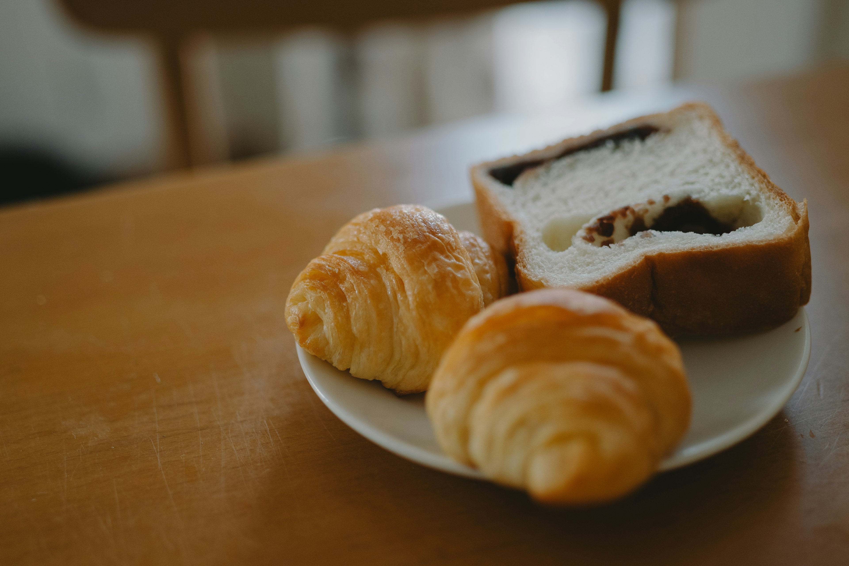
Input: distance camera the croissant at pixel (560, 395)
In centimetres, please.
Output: 31.8cm.
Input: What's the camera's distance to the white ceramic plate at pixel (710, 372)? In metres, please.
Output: Somewhere near 0.398m.
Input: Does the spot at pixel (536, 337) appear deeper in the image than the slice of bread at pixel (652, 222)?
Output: No
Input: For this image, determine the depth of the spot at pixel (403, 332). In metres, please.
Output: 0.393m.
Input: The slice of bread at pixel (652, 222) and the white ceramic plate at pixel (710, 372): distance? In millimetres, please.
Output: About 83mm.
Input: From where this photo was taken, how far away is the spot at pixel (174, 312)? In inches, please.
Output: Approximately 20.4in.
